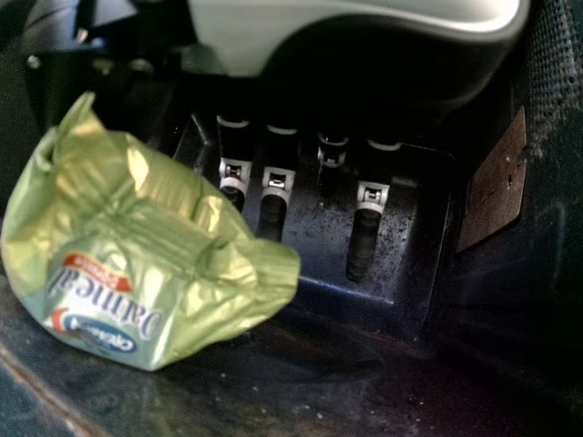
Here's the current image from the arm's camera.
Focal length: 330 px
Question: Is the spot at (425, 281) nearer to the camera than the spot at (471, 227), or the other way round?
Answer: the spot at (471, 227)

Question: Which is farther from the spot the photo was taken from, the spot at (308, 296) or the spot at (560, 209)?
Answer: the spot at (308, 296)

Question: Which is closer to the camera if you compare the spot at (390, 316) and the spot at (472, 212)?
Answer: the spot at (472, 212)

Question: What's the distance from my viewpoint to the spot at (437, 269)?
Answer: 25.9 cm

